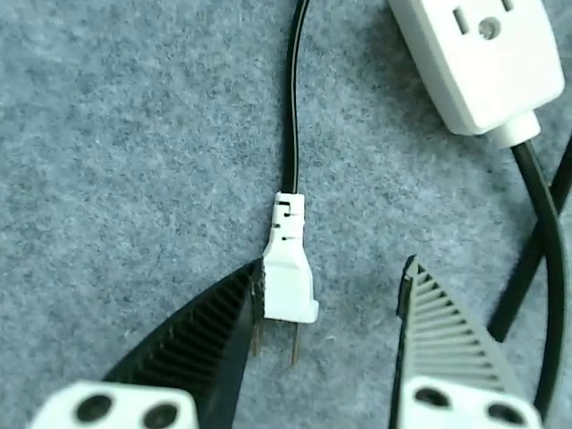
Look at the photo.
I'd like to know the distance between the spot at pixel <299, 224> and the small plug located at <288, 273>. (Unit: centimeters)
Around 1.6 centimeters, point to point.
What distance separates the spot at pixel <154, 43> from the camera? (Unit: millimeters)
I'd estimate 128 millimeters.
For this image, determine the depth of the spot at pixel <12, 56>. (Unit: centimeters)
I'd estimate 13.1 centimeters.
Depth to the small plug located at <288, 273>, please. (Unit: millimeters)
The depth is 126 millimeters.
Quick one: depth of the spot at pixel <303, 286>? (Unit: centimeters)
12.6 centimeters from the camera.
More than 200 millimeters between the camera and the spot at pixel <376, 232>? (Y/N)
N
